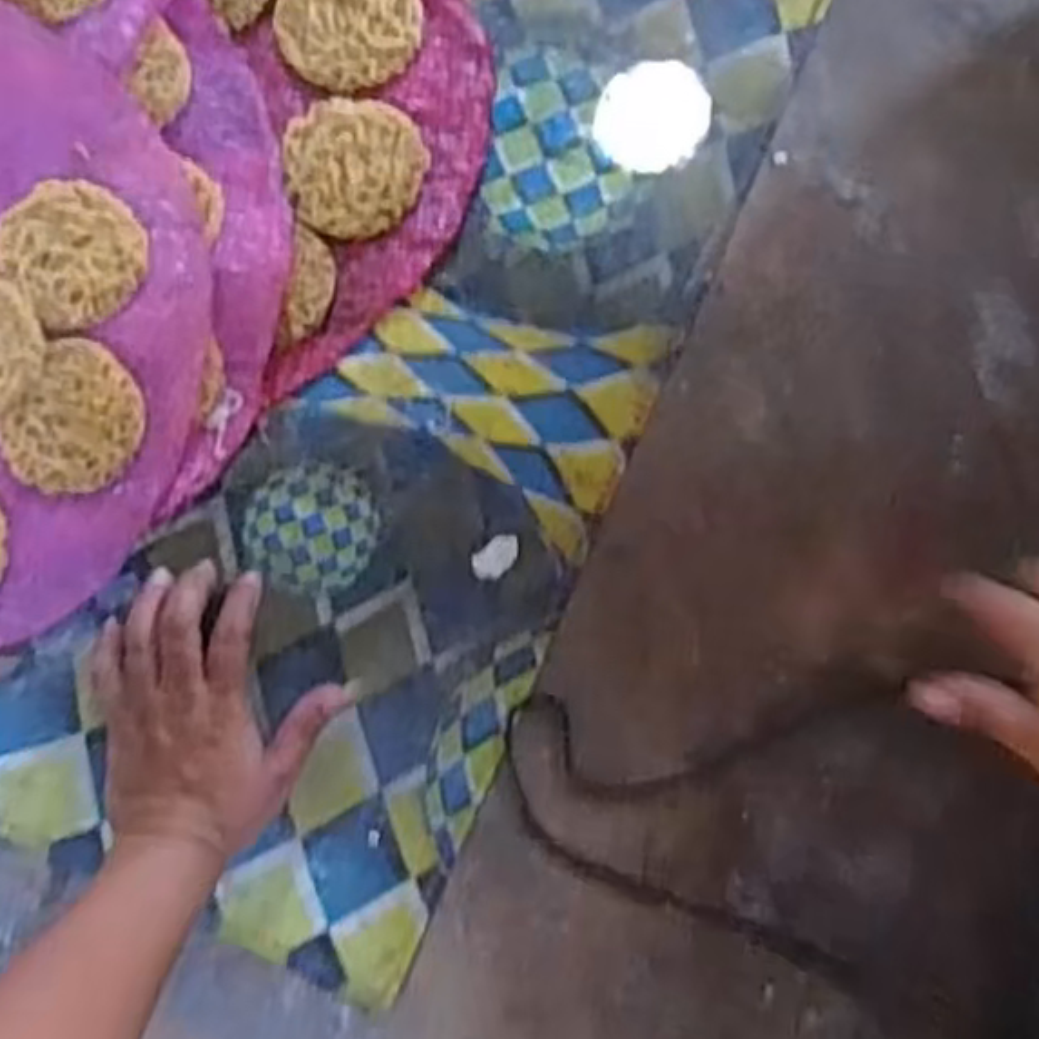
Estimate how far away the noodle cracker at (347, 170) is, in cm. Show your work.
Endpoints: (282, 162), (430, 162)
True size ≈ 7.8 cm
Apparent size = 430 − 282 = 148 px
Focal length ≈ 1210 px
Distance = focal length × true size / apparent size = 1210 × 7.8 / 148 = 63.8 cm
